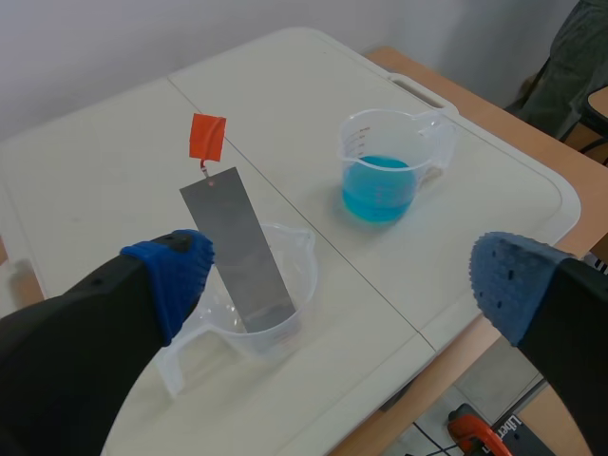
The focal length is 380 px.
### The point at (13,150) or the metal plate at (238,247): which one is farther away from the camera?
Farther: the point at (13,150)

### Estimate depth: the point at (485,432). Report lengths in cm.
42.8 cm.

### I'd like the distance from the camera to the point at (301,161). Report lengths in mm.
It's about 453 mm away.

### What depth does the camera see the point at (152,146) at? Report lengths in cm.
Roughly 47.4 cm from the viewpoint.

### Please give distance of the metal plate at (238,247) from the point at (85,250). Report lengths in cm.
20.0 cm or so.

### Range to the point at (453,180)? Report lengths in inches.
Maybe 16.8 in.

